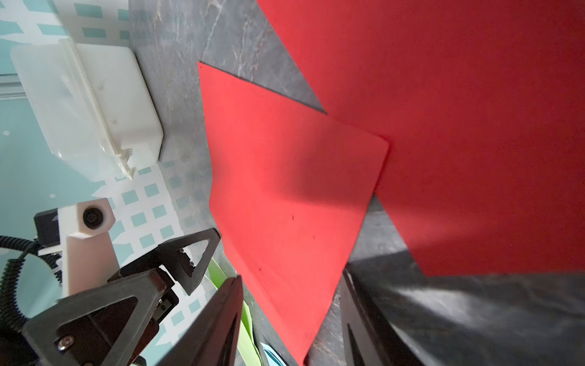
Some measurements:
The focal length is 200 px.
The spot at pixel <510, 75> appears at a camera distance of 41 mm.
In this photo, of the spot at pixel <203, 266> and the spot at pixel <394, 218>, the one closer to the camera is the spot at pixel <394, 218>.
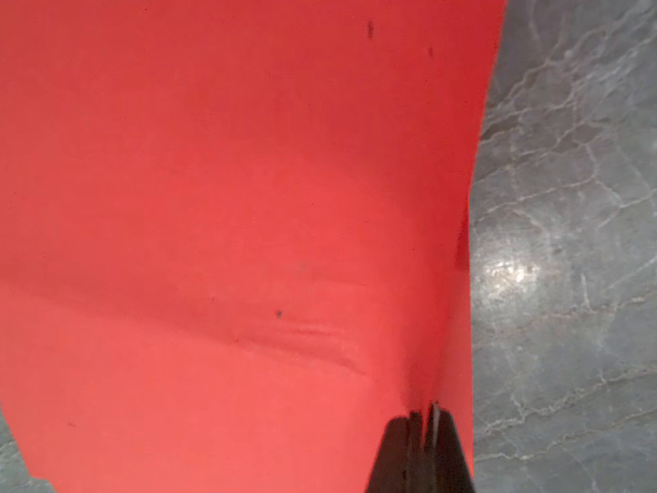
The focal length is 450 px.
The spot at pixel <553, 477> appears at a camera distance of 149 mm.
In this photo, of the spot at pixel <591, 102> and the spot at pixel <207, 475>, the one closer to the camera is the spot at pixel <591, 102>.
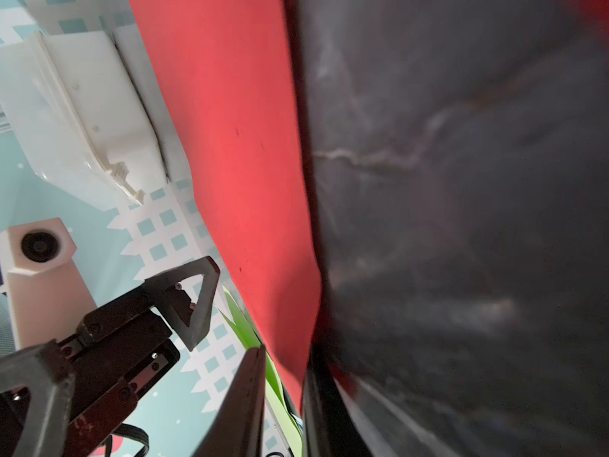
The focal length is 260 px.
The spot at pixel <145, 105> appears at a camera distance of 291 mm.
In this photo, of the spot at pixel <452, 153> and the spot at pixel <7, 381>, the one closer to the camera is the spot at pixel <452, 153>.
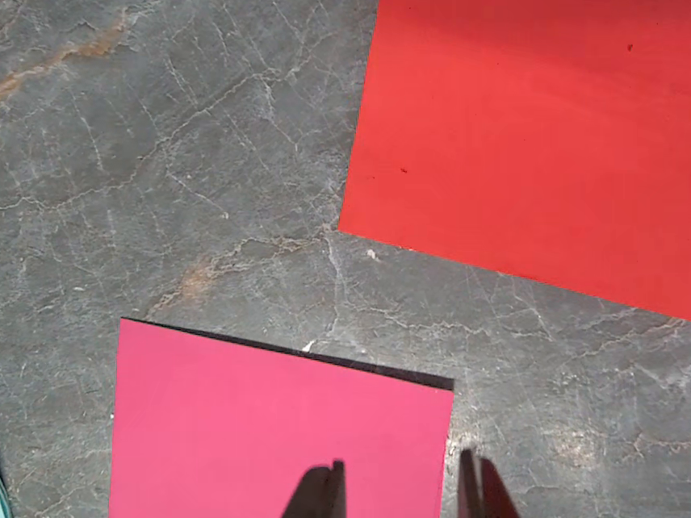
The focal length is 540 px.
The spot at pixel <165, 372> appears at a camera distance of 255 mm.
